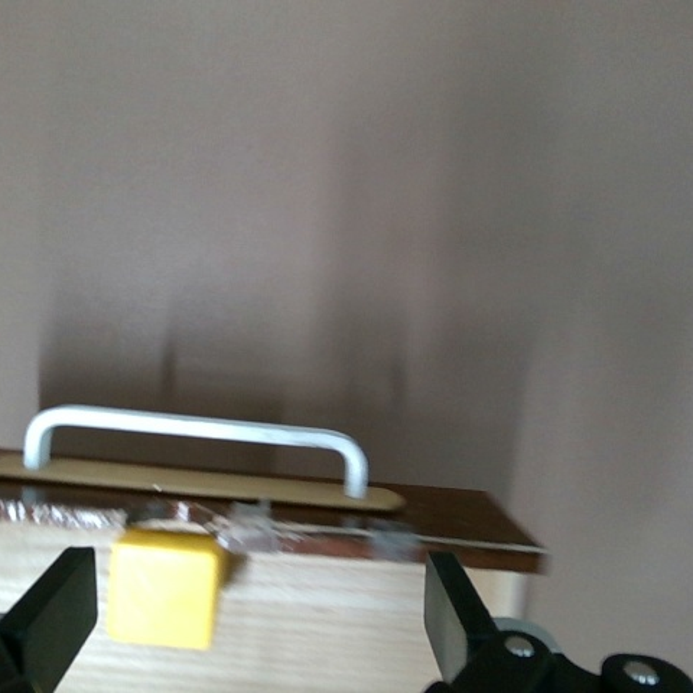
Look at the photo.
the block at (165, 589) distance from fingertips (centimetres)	12.5
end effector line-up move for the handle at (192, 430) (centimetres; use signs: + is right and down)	-4.3, -1.2
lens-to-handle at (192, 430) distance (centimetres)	28.5
